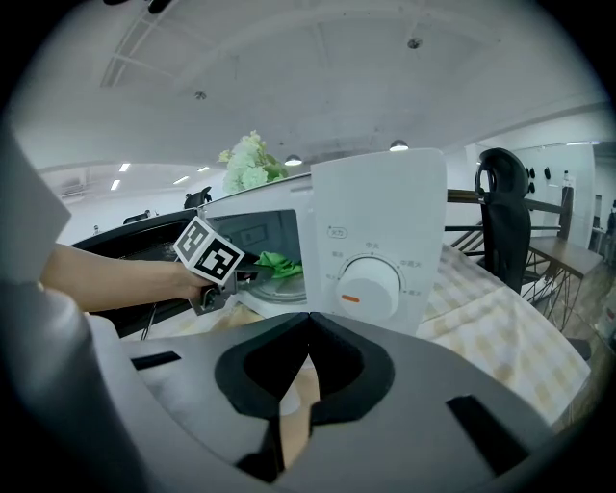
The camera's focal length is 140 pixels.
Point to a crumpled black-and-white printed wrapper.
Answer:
I don't see any crumpled black-and-white printed wrapper in this image.
From the camera's point of view, is the control dial more than 56 millimetres away? True or false?
Answer:
True.
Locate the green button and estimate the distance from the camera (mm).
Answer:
I don't see the green button anywhere in the frame.
